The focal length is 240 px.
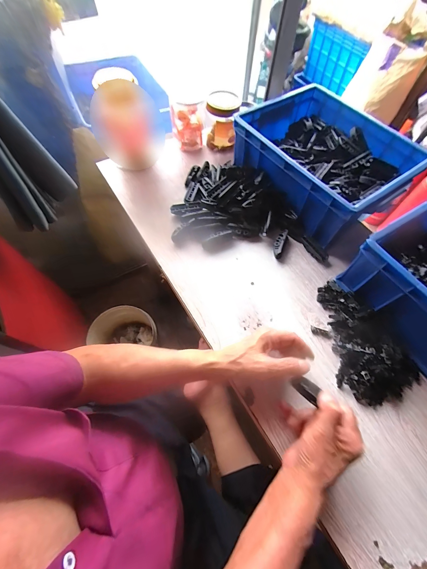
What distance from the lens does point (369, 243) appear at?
0.378m

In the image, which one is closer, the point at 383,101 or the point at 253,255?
the point at 253,255

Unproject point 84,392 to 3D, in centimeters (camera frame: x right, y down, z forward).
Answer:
(-18.6, 15.7, 33.3)

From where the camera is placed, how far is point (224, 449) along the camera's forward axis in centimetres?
48.7

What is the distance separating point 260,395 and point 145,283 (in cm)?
104.9

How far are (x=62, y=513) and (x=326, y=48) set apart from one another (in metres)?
2.451

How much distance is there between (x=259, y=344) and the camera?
328 millimetres

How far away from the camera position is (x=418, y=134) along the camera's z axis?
4.416 ft

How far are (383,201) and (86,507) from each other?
627mm

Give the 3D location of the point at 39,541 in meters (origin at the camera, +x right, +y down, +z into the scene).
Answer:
(-0.132, 0.195, 0.168)

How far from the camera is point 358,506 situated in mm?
305

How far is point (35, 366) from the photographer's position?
28.6 cm

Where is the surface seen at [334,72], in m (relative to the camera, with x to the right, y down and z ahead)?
(0.817, -1.417, 1.681)

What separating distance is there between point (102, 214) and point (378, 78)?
5.147 feet

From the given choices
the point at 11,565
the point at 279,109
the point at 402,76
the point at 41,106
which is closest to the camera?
the point at 11,565

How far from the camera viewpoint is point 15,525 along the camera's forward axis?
16.3 cm

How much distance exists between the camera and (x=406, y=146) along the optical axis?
51.0 centimetres

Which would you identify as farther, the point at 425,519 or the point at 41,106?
the point at 41,106

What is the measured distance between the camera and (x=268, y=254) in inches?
20.08

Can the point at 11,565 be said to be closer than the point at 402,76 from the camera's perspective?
Yes

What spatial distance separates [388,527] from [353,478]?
0.211 feet

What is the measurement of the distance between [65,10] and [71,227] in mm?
707

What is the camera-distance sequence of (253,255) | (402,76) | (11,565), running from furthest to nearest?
(402,76) → (253,255) → (11,565)
